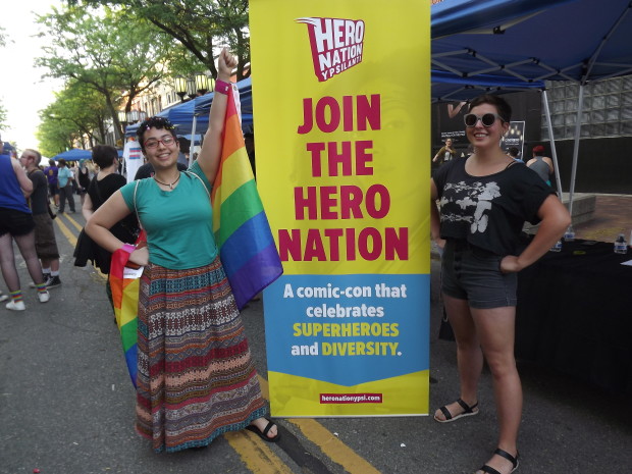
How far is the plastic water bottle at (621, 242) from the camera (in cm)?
325.7
